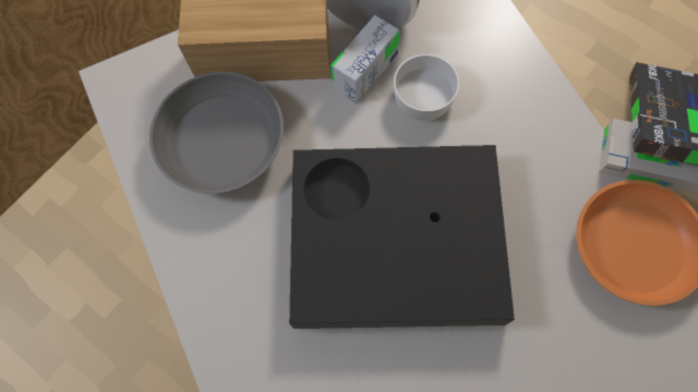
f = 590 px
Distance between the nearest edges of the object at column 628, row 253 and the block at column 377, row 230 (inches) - 2 inches
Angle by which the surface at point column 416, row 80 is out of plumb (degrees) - 90 degrees
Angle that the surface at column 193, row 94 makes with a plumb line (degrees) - 37 degrees
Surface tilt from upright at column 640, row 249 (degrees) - 90 degrees
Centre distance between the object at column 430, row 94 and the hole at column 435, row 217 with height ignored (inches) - 4 inches
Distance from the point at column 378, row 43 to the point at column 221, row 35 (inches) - 5 inches
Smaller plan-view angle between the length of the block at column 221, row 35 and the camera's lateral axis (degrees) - 2 degrees
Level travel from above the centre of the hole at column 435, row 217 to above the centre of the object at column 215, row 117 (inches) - 7 inches
